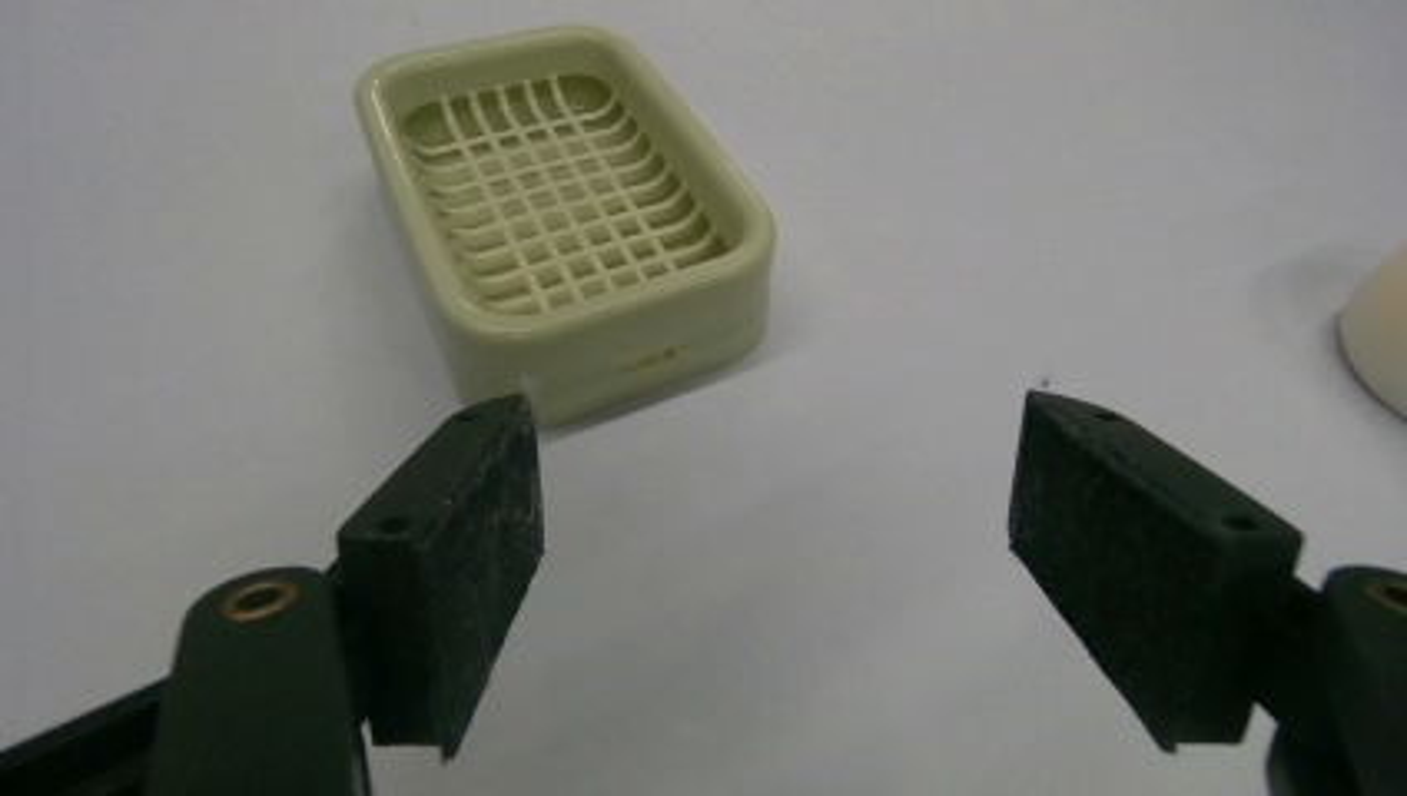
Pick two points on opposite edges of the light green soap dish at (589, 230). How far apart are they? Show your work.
Actual size ≈ 8.3 cm
Edge pixels: (414, 263), (721, 155)
Size in the image = √((721 − 414)² + (263 − 155)²) = 325 px
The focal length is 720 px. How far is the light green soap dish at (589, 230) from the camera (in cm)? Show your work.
Distance = focal length × actual size / size in the image = 720 × 8.3 / 325 = 18.4 cm
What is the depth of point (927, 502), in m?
0.172
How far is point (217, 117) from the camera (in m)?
0.242
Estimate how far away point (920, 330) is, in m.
0.205
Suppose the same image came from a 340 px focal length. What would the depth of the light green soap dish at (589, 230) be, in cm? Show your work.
Distance = focal length × actual size / size in the image = 340 × 8.3 / 325 = 8.7 cm
